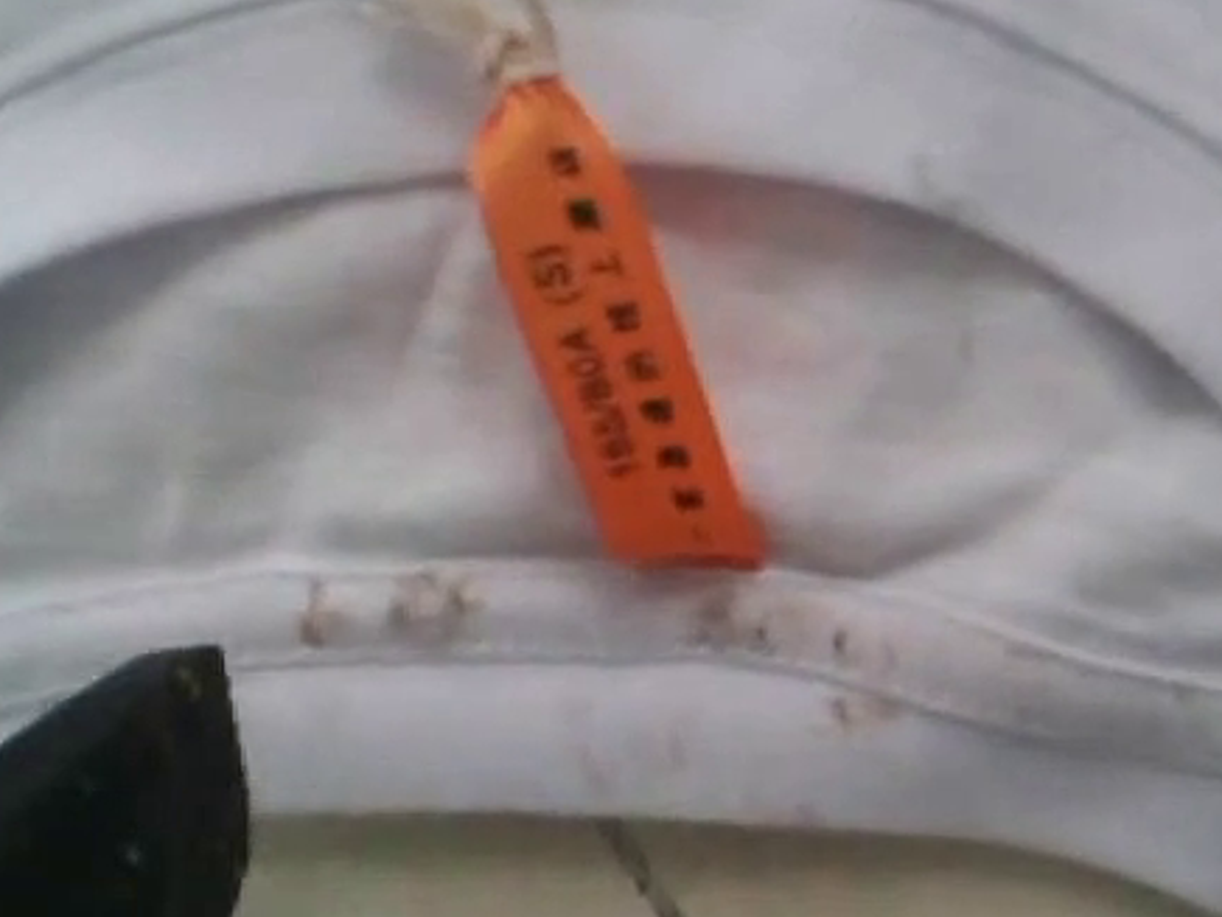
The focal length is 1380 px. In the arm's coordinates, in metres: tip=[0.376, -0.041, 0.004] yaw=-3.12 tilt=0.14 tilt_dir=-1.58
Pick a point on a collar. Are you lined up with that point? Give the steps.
Collar: pixel (794, 685)
Going straight down, the gripper lands at: (774, 608)
Error right in the image ≈ 0.003 m
Error up in the image ≈ -0.009 m
Image right, in the arm's axes = (cos(yaw), sin(yaw)) = (cos(-3.12), sin(-3.12)) = (-1.000, -0.022)
Image up, in the arm's axes = (-sin(yaw), cos(yaw)) = (0.022, -1.000)
Move = error right · image right + error up · image up = 0.003 · (-1.000, -0.022) + (-0.009) · (0.022, -1.000) = (-0.003, 0.009) m
Target = tip + move = (0.376, -0.041) + (-0.003, 0.009) = (0.373, -0.032) m
Length of the move = √((-0.003)² + 0.009²) = 0.009 m
Lined up (within 0.02 m)? 0.009 < 0.02, so yes
